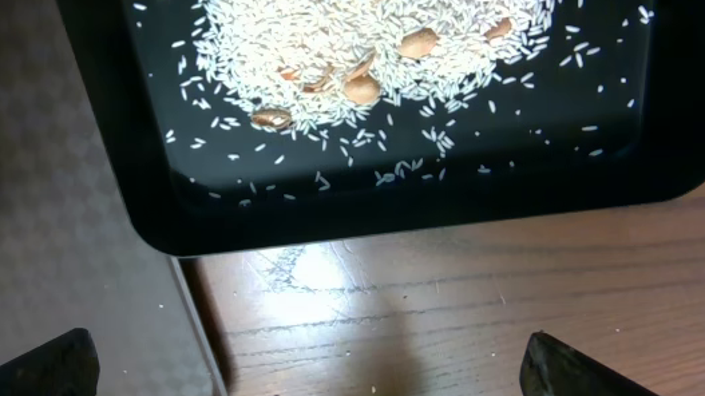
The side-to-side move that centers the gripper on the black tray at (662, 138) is 6.8 in right.
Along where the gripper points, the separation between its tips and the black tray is 5.2 in.
